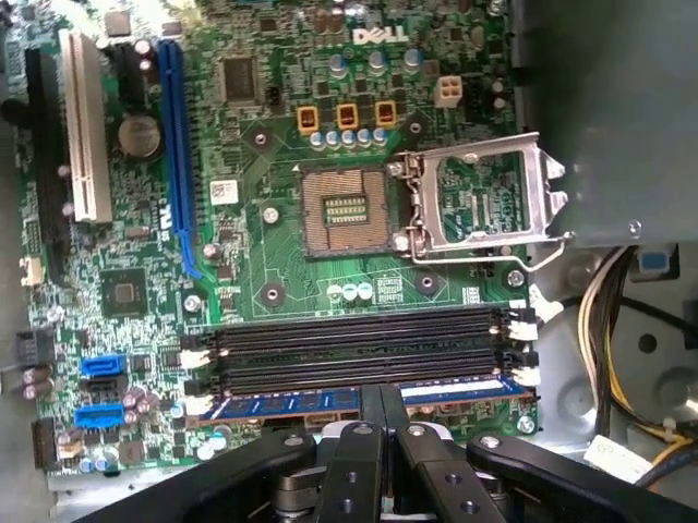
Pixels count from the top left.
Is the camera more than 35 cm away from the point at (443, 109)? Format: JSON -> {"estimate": false}
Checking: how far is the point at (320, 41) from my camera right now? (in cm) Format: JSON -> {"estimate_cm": 20.8}
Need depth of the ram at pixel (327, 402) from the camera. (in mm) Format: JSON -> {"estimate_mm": 186}
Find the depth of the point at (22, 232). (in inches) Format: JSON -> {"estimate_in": 8.2}
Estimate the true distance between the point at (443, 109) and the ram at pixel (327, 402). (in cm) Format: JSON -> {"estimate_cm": 14.8}
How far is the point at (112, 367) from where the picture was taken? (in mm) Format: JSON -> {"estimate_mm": 204}
